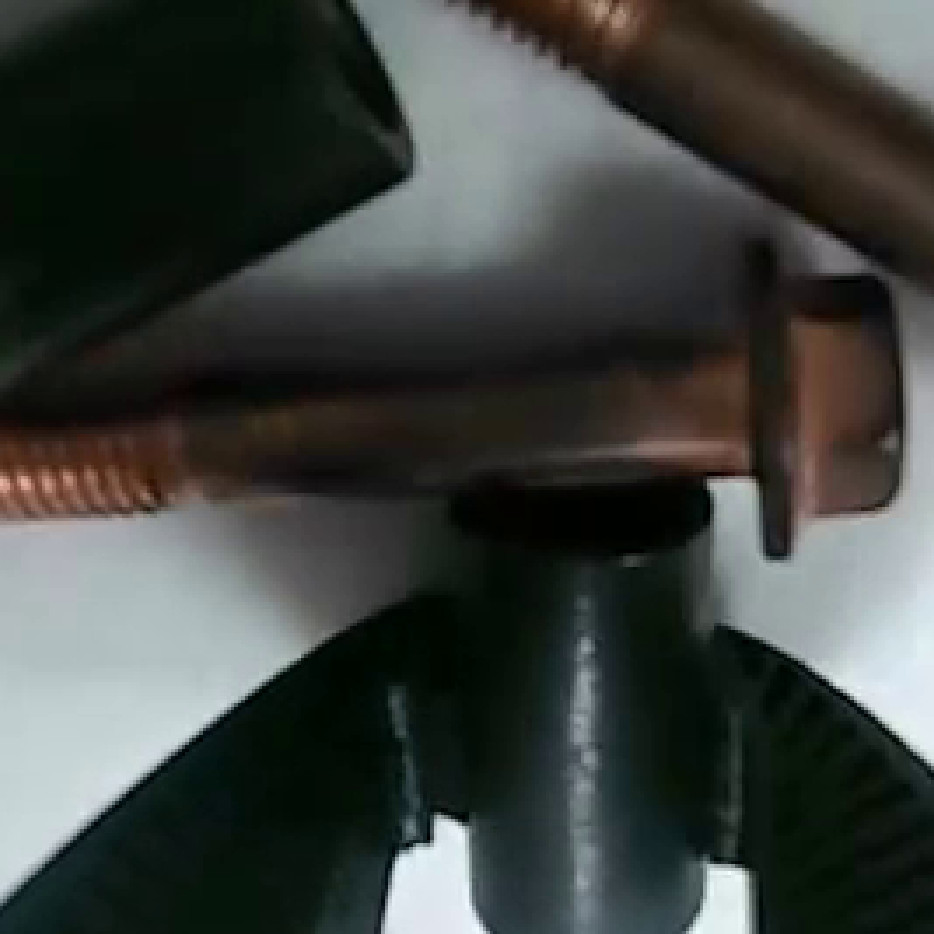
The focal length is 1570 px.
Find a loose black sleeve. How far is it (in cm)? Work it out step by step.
Pixel: (96, 159)
Opposite edges: (13, 46), (163, 314)
Apparent span = √((163 - 13)² + (314 - 46)²) = 307 px
Actual span ≈ 1.7 cm
Depth = focal length × actual span / apparent span = 1570 × 1.7 / 307 = 8.7 cm
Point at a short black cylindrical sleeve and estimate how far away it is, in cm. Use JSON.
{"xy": [589, 767], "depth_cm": 10.4}
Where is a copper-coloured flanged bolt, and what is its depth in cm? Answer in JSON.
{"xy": [376, 432], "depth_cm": 10.3}
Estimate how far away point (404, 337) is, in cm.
10.9
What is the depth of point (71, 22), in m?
0.09
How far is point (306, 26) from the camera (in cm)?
8.5
